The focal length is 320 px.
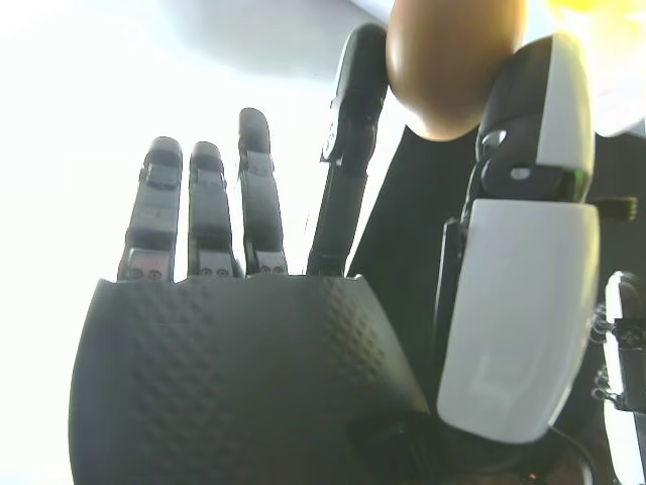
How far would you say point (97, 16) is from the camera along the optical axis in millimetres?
233

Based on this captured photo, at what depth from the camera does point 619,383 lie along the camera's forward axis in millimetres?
247

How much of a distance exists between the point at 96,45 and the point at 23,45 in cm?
4.6

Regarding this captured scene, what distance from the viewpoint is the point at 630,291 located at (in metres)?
0.261

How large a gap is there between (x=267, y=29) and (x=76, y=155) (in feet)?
0.723

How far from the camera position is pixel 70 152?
255mm

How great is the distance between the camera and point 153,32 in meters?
0.260

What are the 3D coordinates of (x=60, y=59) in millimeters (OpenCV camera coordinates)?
(-200, -145, 228)

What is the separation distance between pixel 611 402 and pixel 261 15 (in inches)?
18.83

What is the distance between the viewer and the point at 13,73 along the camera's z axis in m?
0.213

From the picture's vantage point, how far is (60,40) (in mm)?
224

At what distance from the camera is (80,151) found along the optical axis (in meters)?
0.260

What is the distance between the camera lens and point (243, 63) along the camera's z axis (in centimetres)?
32.0

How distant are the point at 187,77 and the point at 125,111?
0.210 feet

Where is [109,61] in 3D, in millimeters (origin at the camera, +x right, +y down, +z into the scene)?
(-175, -154, 248)

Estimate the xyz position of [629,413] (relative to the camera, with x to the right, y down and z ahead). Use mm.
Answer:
(241, 128, 239)
